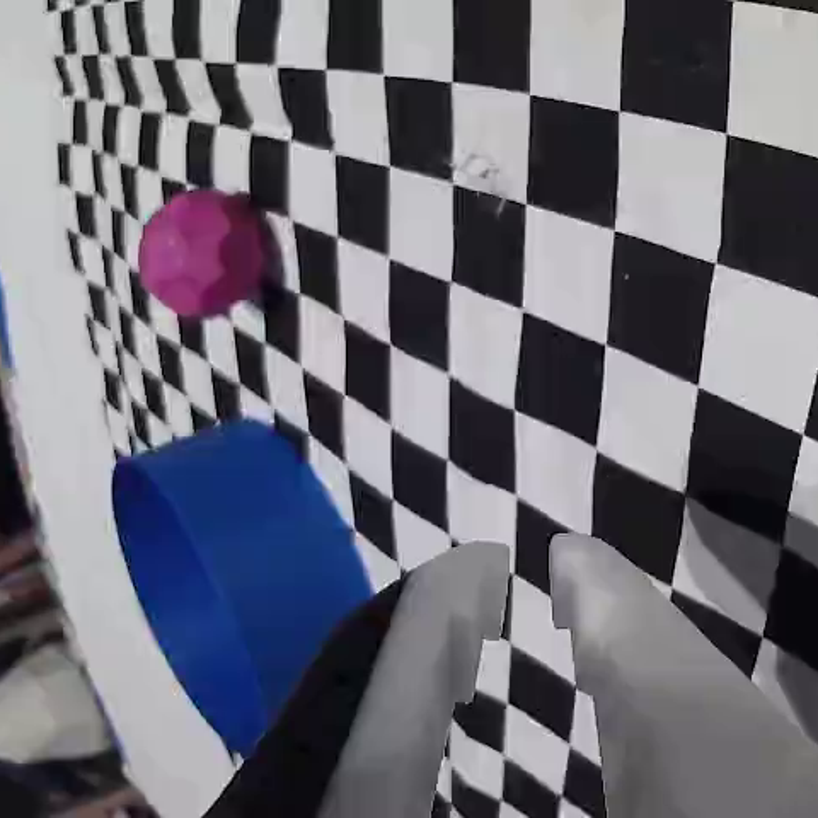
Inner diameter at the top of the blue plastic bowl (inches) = 3.9
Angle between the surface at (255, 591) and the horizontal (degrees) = 89
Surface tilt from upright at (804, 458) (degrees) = 90
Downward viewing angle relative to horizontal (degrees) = 33
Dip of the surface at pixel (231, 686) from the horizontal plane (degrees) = 89
